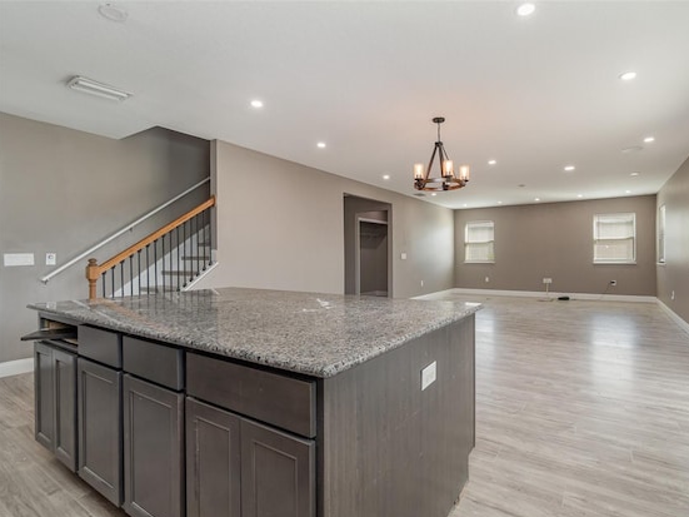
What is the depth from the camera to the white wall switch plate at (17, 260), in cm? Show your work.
Edge pixels: (3, 260), (34, 259)
True span across the line of sight ≈ 33.3 cm
Span in pixels = sqrt((34 - 3)^2 + (260 - 259)^2) = 31 px
Focal length ≈ 370 px
Depth = focal length * true span / span in pixels = 370 * 33.3 / 31 = 397.5 cm
